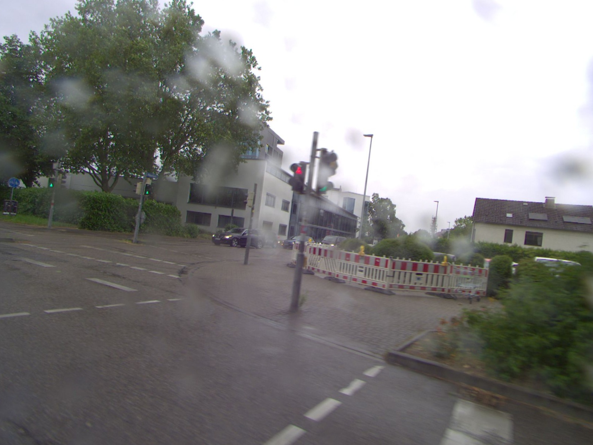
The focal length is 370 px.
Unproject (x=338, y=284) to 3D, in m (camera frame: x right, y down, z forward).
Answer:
(1.39, 1.96, 11.83)

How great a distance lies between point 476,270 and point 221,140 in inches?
994

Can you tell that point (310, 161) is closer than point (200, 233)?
Yes

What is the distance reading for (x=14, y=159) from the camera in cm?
3359

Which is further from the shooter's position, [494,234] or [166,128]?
[494,234]

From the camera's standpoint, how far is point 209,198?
55.5 meters

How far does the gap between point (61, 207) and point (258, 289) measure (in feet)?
74.7

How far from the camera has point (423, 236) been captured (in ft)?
101

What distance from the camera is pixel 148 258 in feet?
44.4

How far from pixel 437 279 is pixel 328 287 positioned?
356 cm

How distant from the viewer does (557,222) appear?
149ft

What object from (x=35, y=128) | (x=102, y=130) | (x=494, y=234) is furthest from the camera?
(x=494, y=234)

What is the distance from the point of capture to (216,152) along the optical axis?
2996 centimetres

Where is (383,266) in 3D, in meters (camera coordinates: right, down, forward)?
(2.66, 1.29, 11.09)

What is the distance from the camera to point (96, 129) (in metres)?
26.6

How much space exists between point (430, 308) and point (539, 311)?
15.1ft

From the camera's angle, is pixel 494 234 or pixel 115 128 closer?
pixel 115 128

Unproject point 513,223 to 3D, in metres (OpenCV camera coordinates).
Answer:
(28.40, 0.17, 46.60)

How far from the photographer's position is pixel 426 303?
396 inches

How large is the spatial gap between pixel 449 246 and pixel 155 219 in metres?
23.6

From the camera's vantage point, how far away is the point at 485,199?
54.1m

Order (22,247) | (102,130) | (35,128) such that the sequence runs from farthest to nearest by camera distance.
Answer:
(35,128) > (102,130) > (22,247)

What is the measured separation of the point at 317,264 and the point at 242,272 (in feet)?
9.49
